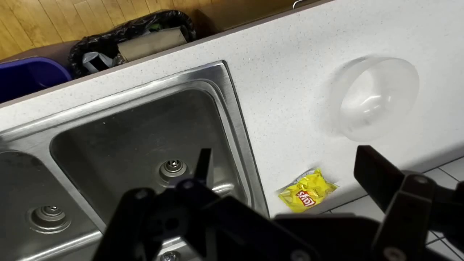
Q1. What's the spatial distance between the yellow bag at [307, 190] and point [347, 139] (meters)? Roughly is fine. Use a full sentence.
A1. The straight-line distance between the yellow bag at [307, 190] and point [347, 139] is 0.18 meters.

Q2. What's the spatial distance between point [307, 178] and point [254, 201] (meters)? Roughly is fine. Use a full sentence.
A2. The straight-line distance between point [307, 178] and point [254, 201] is 0.16 meters.

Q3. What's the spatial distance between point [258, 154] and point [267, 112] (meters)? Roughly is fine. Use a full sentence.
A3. The straight-line distance between point [258, 154] and point [267, 112] is 0.12 meters.

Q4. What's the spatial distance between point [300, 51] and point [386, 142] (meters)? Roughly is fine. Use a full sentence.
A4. The straight-line distance between point [300, 51] and point [386, 142] is 0.42 meters.

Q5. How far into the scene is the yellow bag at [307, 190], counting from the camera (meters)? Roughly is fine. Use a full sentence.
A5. From the lens, the yellow bag at [307, 190] is about 0.73 meters away.

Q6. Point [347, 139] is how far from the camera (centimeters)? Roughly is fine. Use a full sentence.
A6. Seen from the camera, point [347, 139] lies at a depth of 73 centimeters.

